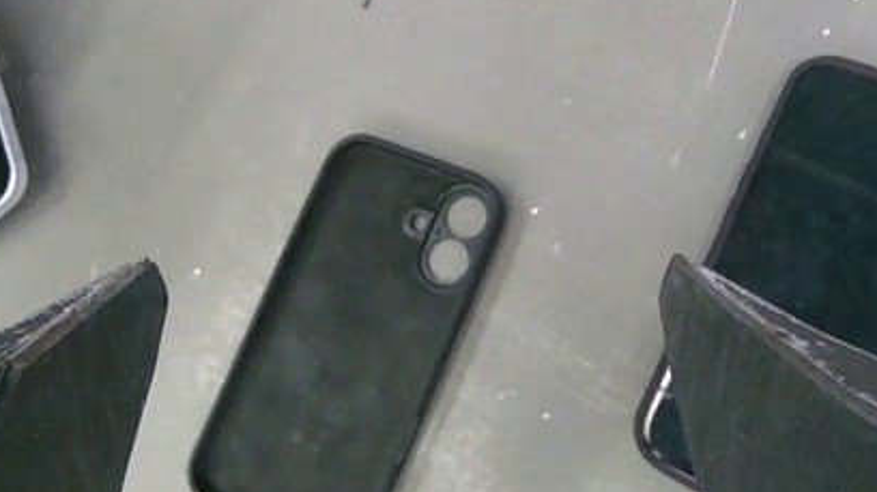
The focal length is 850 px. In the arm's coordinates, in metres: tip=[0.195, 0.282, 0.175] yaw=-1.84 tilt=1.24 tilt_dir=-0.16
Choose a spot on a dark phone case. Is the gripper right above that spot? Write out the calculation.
Dark phone case: at (327, 394)
Spot straight below the gripper: (558, 373)
Error right in the picture: about -0.087 m
Error up in the picture: about -0.005 m
Picture right, in the arm's axes = (cos(yaw), sin(yaw)) = (cos(-1.84), sin(-1.84)) = (-0.266, -0.964)
Picture up, in the arm's axes = (-sin(yaw), cos(yaw)) = (0.964, -0.266)
Move = error right * picture right + error up * picture up = -0.087 * (-0.266, -0.964) + (-0.005) * (0.964, -0.266) = (0.018, 0.085) m
Target = tip + move = (0.195, 0.282) + (0.018, 0.085) = (0.213, 0.367) m
Distance to move = sqrt(0.018^2 + 0.085^2) = 0.087 m
Lined up (within 0.02 m)? 0.087 >= 0.02, so no
